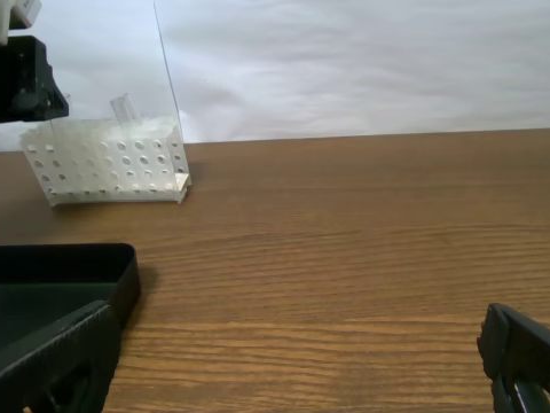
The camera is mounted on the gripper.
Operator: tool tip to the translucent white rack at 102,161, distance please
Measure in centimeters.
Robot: It measures 44 centimeters.
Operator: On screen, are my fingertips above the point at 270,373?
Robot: Yes.
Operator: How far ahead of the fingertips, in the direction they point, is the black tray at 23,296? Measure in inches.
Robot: Around 7 inches to go.
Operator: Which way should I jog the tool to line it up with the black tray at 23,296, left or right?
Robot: Pretty sure it's left.
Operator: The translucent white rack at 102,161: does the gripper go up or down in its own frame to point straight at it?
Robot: Go down.
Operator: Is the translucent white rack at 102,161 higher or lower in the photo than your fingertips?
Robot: The translucent white rack at 102,161 is higher in the photo.
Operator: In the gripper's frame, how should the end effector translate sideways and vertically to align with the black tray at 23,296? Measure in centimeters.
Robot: Move the gripper 26 centimeters to the left and 16 centimeters down.
